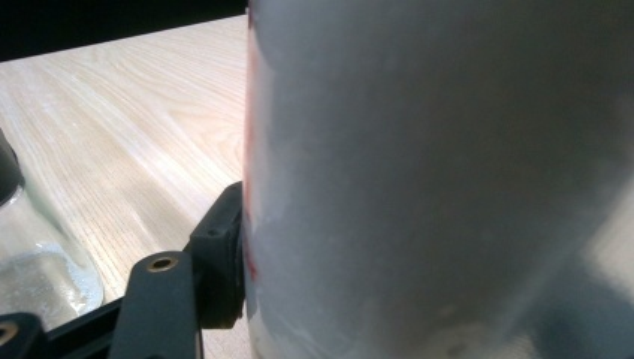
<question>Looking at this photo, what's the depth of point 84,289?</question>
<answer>15 centimeters</answer>
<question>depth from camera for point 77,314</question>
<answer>13 centimeters</answer>
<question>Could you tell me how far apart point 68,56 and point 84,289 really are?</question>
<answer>41 centimeters</answer>
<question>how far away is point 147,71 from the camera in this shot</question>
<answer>37 centimeters</answer>
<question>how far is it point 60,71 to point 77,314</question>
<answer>36 centimeters</answer>
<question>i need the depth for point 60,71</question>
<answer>38 centimeters</answer>
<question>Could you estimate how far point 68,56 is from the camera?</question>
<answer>42 centimeters</answer>
